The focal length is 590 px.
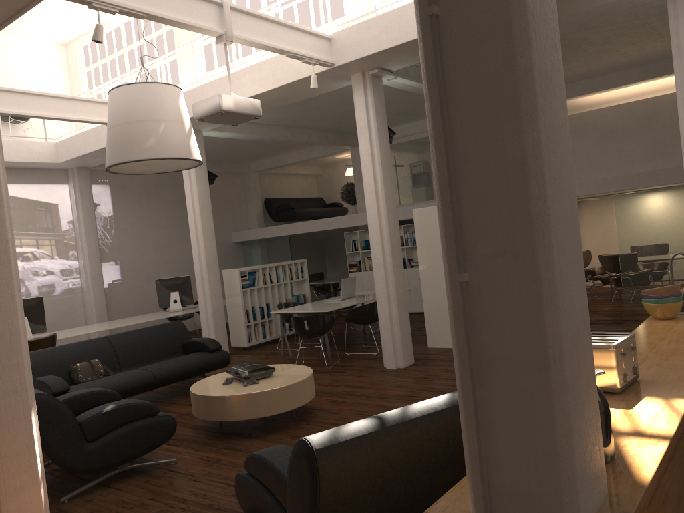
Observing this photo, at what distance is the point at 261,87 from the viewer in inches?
406

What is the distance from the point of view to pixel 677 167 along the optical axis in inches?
472

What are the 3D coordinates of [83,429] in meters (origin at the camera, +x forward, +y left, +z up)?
(5.93, 2.58, -1.73)

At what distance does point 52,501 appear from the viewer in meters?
5.89

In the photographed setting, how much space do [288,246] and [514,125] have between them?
1740 centimetres

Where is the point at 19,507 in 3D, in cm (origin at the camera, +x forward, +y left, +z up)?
(505, 275, -214)

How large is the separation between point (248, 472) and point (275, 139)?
1149cm

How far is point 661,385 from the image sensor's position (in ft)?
11.6

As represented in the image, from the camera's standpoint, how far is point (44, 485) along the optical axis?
5.34m

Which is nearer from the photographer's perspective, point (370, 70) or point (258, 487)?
point (258, 487)

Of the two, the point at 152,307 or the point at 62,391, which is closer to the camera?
the point at 62,391

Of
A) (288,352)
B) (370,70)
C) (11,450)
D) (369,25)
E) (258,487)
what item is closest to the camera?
(258,487)

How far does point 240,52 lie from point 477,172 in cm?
1113

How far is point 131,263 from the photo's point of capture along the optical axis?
17.1 meters

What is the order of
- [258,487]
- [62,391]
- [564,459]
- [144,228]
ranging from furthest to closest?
[144,228] > [62,391] > [258,487] > [564,459]

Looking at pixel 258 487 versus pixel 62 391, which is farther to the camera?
pixel 62 391

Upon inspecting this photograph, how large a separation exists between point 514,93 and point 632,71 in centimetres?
1312

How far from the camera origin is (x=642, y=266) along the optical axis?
42.4 feet

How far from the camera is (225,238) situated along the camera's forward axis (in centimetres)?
2000

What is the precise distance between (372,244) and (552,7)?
7.89 meters

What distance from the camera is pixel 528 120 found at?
1957 millimetres

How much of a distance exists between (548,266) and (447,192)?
1.44 feet

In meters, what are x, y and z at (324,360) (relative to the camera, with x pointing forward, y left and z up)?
(10.56, 0.30, -1.85)
